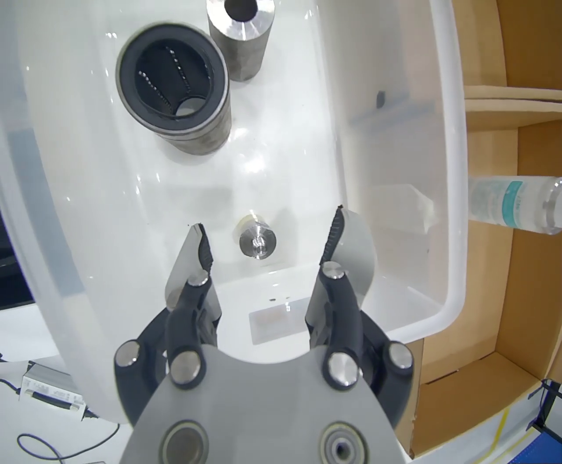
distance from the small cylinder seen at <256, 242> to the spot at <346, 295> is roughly 2.9 inches
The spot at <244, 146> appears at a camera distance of 6.7 inches.
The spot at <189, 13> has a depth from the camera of 5.7 inches.
